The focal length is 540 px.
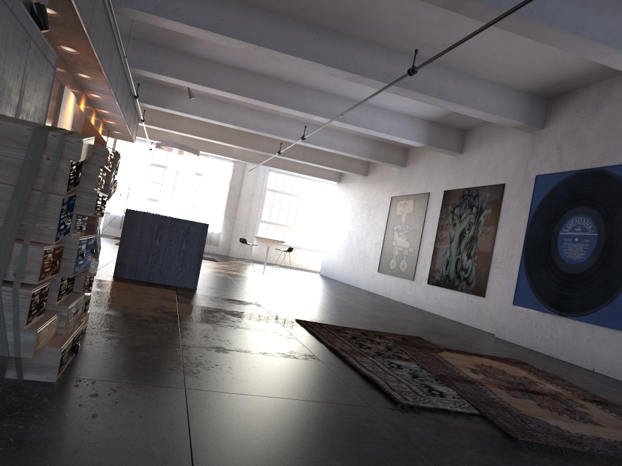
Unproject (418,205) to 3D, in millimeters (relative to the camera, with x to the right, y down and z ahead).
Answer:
(2065, -958, 13084)

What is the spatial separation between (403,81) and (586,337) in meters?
4.39

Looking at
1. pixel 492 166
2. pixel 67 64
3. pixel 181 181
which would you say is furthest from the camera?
pixel 181 181

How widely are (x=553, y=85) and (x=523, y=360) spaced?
421cm

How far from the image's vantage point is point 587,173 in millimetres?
7556

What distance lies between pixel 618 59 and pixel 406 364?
401 centimetres

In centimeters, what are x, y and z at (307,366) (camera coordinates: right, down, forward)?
(-20, 91, 405)

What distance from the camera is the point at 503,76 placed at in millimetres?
8132

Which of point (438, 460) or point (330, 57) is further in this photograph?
point (330, 57)

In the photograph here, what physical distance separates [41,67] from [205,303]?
10.3 ft

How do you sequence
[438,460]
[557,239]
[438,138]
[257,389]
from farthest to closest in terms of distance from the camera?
[438,138] > [557,239] > [257,389] > [438,460]

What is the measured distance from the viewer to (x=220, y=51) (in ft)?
30.7

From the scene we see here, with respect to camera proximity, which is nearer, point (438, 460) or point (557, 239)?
point (438, 460)

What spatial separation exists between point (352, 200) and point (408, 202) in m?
4.53

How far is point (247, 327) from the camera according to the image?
5.26 m

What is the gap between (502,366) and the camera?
5625mm

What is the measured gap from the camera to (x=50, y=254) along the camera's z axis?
262 centimetres

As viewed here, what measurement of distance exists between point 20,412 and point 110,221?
19083mm

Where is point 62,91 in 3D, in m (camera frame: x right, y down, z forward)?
(-3.65, -2.06, 7.23)

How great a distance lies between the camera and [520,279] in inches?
336

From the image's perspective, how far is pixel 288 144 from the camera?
16300mm

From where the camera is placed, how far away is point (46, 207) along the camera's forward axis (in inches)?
104

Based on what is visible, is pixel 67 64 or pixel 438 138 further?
pixel 438 138
